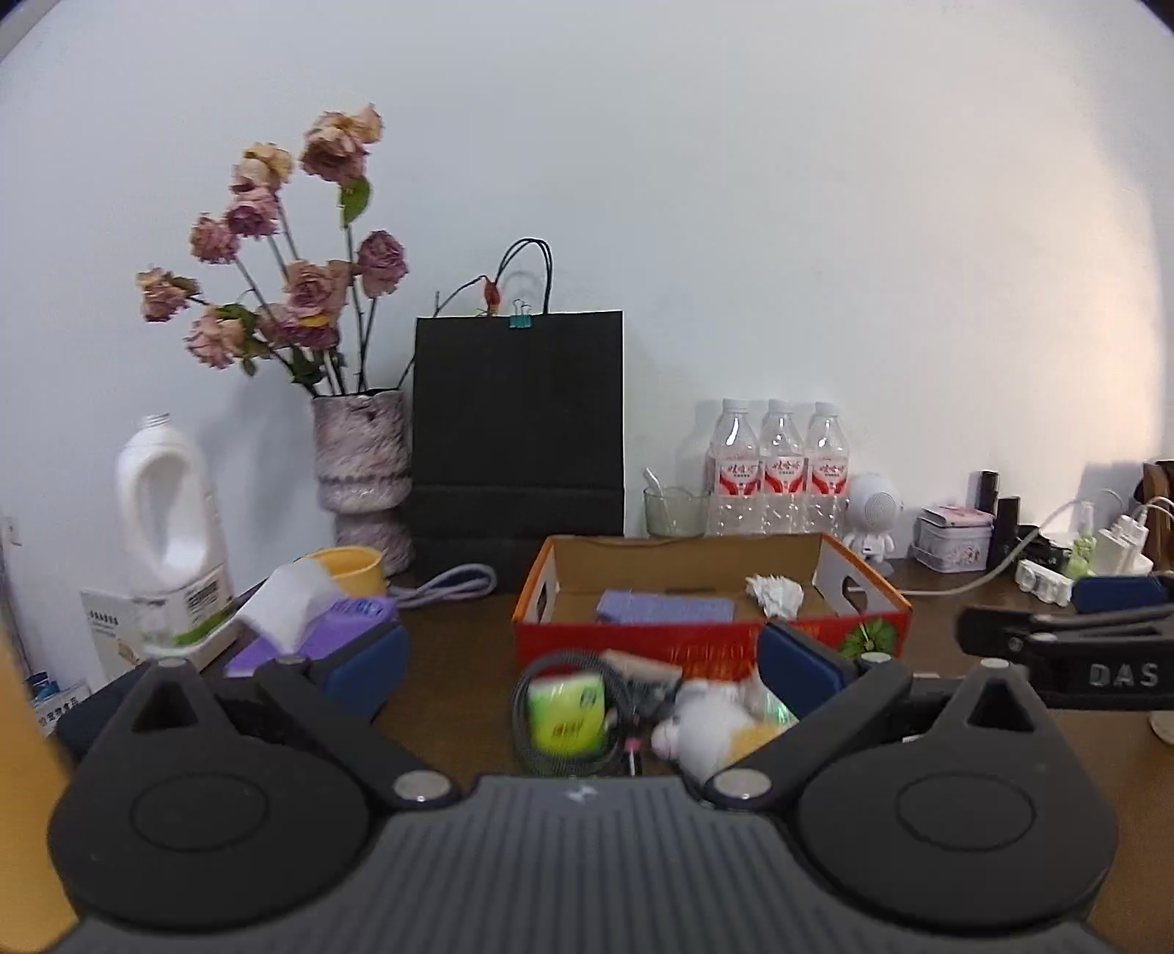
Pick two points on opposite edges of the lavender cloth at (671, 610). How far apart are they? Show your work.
True size ~ 14.6 cm
Endpoints: (597, 605), (733, 615)
Size in pixels = sqrt((733 - 597)**2 + (615 - 605)**2) = 136 px
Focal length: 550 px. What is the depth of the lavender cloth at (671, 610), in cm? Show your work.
Distance from the camera = focal length * true size / size in pixels = 550 * 14.6 / 136 = 59.0 cm
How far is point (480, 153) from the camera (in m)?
0.661
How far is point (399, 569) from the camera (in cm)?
69.2
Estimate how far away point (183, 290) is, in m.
0.532
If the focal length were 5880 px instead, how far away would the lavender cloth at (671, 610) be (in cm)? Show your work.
Distance from the camera = focal length * true size / size in pixels = 5880 * 14.6 / 136 = 631.2 cm
